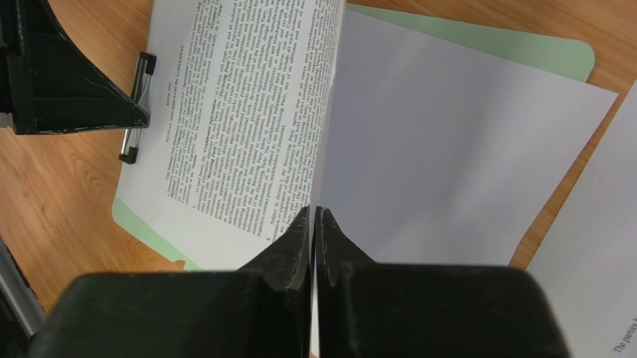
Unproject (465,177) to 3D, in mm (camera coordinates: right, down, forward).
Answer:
(85, 0, 180)

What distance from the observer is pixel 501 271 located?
0.034 m

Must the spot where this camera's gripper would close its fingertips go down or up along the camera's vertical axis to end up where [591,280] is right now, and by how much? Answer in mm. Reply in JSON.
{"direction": "down", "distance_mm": 34}

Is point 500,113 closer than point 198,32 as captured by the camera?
Yes

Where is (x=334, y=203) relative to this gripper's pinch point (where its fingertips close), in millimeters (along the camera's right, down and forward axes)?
(14, -1, 62)

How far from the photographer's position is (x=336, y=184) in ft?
0.690

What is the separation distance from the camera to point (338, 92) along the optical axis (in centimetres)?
20.8

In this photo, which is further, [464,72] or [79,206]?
[79,206]

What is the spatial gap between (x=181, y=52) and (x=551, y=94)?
0.259 m

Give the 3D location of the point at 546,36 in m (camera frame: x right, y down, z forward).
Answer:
(0.119, -0.073, 0.163)

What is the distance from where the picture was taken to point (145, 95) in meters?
0.277

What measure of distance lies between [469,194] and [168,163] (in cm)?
23.1

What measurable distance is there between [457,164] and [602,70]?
0.079 m

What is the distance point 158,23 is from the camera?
0.900 ft

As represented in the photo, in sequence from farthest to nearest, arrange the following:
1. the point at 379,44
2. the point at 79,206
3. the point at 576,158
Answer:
the point at 79,206 > the point at 379,44 > the point at 576,158

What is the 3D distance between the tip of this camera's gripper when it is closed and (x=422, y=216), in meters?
0.076

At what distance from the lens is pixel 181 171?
0.265m

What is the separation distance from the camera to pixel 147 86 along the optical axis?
0.275 meters

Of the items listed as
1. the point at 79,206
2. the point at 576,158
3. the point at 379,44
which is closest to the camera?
the point at 576,158

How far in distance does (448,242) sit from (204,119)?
0.197 m

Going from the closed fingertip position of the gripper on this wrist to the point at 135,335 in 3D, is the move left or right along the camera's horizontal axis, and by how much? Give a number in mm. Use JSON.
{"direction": "left", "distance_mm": 16}

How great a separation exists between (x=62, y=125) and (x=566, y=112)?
30.3 cm

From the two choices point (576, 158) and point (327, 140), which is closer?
point (576, 158)

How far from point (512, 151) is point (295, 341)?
0.160 metres

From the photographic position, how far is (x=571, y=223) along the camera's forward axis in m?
0.160

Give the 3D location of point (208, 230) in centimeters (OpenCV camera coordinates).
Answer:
(-8.4, 4.2, 25.5)

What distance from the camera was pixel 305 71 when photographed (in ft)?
0.714
